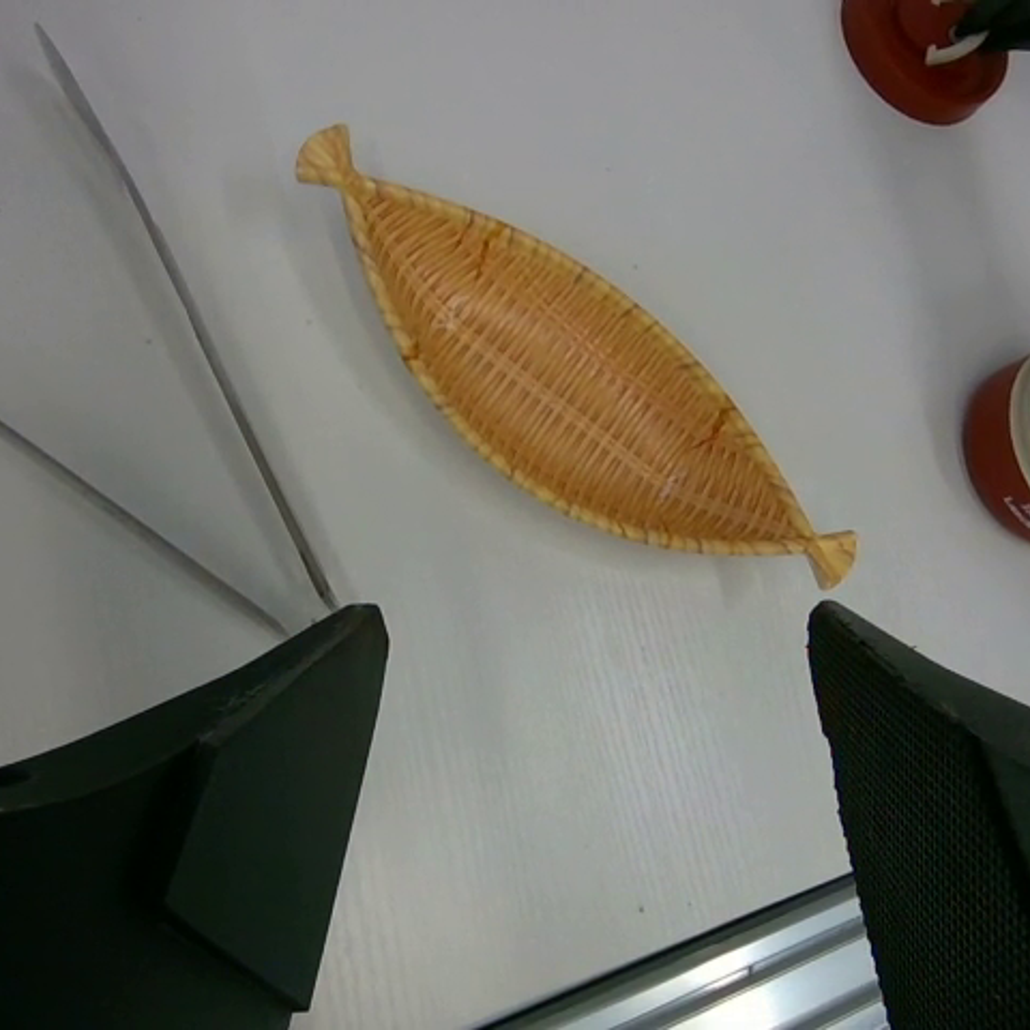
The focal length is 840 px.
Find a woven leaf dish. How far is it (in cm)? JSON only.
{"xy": [546, 365], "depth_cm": 39.5}
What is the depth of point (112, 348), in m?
0.34
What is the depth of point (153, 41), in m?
0.37
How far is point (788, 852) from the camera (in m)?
0.40
